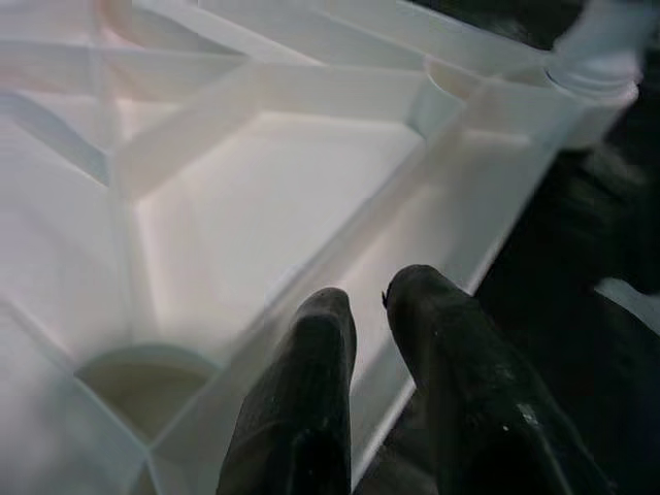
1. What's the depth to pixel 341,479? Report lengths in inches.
2.4 inches
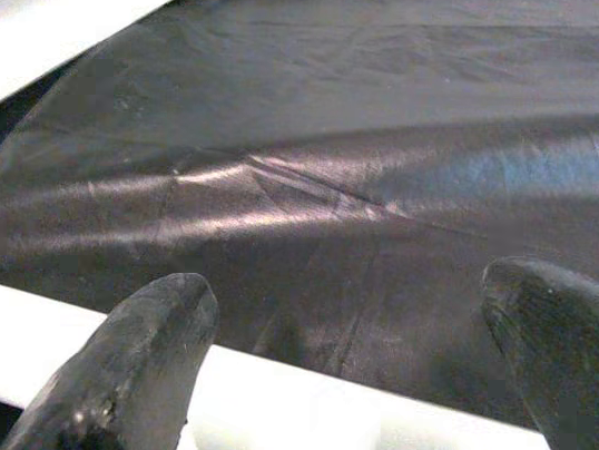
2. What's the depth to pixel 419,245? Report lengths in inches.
7.4 inches
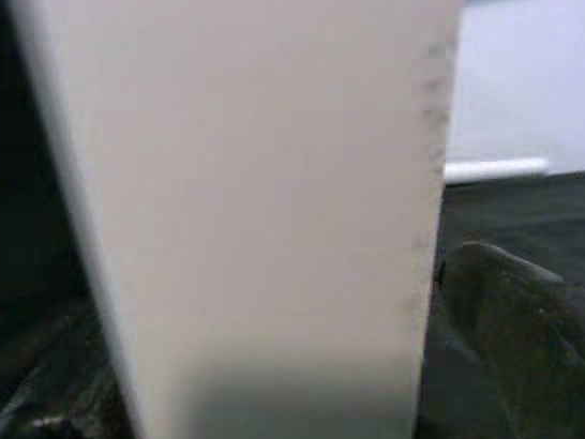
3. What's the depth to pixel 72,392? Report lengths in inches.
2.3 inches
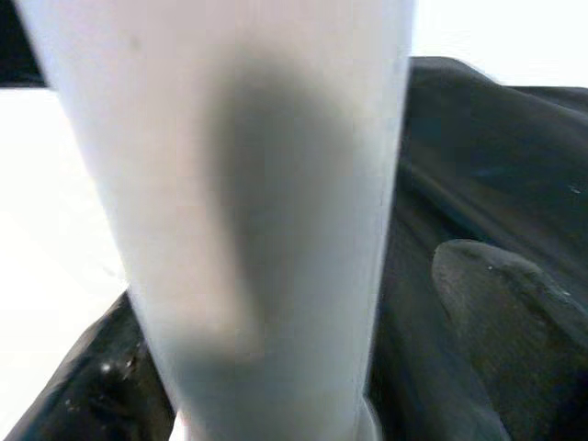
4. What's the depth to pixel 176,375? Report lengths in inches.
2.6 inches
